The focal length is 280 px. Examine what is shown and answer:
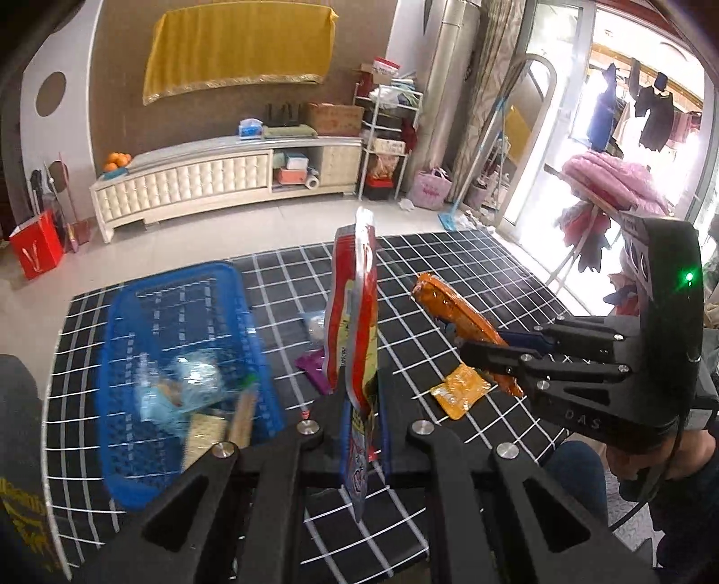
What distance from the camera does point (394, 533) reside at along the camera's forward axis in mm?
222

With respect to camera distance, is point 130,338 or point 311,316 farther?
point 311,316

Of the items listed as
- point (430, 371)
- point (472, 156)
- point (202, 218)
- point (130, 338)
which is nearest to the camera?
point (130, 338)

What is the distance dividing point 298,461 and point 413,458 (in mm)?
31

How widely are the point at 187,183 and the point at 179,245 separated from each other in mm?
363

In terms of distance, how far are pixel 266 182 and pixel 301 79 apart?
72.9 centimetres

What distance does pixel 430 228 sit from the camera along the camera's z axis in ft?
5.481

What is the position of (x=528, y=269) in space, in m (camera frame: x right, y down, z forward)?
(0.472, -0.092, 0.686)

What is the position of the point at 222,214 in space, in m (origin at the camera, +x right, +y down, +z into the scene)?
(-0.830, -0.509, 1.415)

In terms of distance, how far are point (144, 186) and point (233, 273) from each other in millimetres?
1419

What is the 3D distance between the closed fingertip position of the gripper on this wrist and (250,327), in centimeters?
15.5

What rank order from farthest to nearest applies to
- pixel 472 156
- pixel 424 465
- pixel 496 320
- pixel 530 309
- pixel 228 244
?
pixel 472 156 > pixel 228 244 > pixel 530 309 > pixel 496 320 > pixel 424 465

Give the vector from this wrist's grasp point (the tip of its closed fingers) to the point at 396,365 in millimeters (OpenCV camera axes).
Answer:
(48, 58, 264)

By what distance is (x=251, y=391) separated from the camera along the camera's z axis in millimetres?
265

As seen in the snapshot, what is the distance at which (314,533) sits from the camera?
0.694 feet

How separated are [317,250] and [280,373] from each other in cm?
29.6

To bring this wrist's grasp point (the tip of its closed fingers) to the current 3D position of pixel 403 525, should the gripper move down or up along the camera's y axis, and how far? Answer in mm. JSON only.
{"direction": "down", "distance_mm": 215}

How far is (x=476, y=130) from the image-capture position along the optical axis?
1.623 m

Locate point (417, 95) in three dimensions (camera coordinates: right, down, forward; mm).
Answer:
(342, -1320, 1375)

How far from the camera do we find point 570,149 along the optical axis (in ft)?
3.911

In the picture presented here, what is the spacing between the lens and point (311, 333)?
1.271ft

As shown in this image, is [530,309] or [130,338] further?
[530,309]

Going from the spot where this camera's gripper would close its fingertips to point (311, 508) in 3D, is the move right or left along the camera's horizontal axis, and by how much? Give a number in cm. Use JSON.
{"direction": "left", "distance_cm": 5.6}

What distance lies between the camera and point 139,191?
3.434 ft

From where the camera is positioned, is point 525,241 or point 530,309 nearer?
point 530,309

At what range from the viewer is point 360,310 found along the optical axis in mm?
93

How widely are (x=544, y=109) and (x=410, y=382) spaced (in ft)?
6.513
